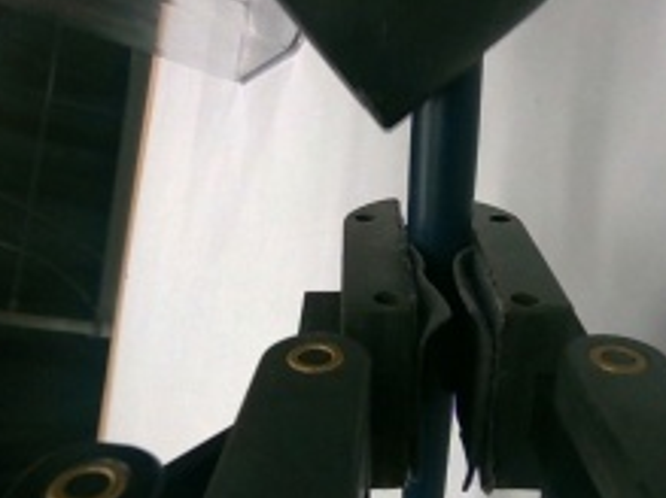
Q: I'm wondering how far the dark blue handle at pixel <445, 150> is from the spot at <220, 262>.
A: About 21.0 cm, straight-line.
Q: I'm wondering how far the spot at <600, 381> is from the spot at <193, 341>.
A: About 24.7 cm, straight-line.
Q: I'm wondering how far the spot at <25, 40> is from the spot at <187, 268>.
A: About 160.6 cm, straight-line.
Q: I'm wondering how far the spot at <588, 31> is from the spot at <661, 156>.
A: About 3.4 cm, straight-line.
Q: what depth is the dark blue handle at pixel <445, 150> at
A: The camera is 8.3 cm from the dark blue handle at pixel <445, 150>.
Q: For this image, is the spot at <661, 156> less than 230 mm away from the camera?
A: Yes.
